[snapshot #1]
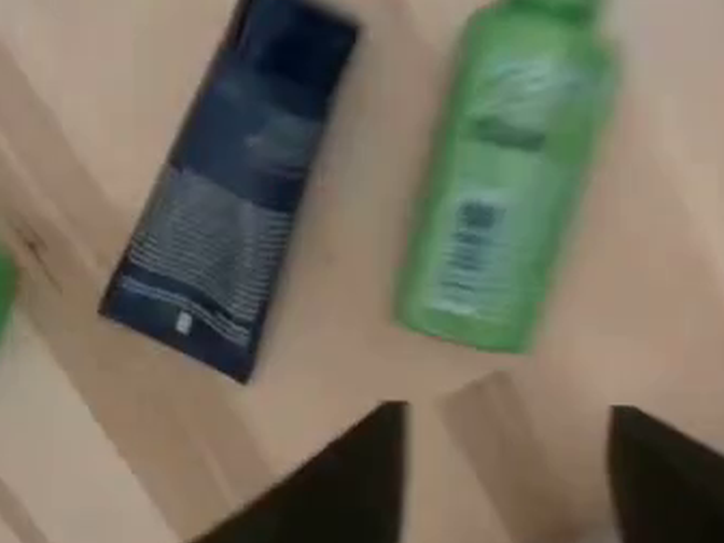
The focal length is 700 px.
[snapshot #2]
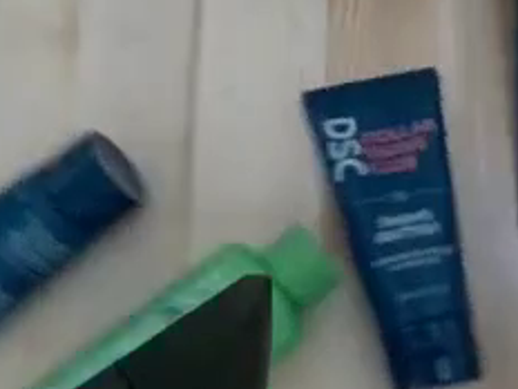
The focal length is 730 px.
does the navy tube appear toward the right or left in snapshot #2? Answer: right
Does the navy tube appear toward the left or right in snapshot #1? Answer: left
